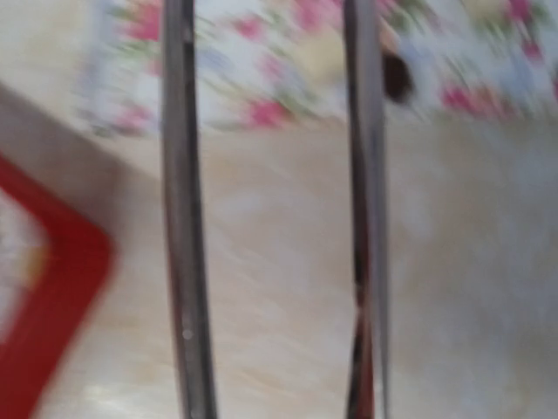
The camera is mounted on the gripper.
What distance separates the spot at <203, 16> from the camera?
a: 45.7 cm
b: 23.8 cm
b
i need the depth for the spot at <476, 146>
a: 5.9 cm
b: 13.8 cm
c: 9.1 cm
d: 21.0 cm
d
How far apart are the spot at <322, 367> and the spot at <428, 394> in real space, point to point?
a: 9.3 cm
b: 5.1 cm
c: 17.1 cm
b
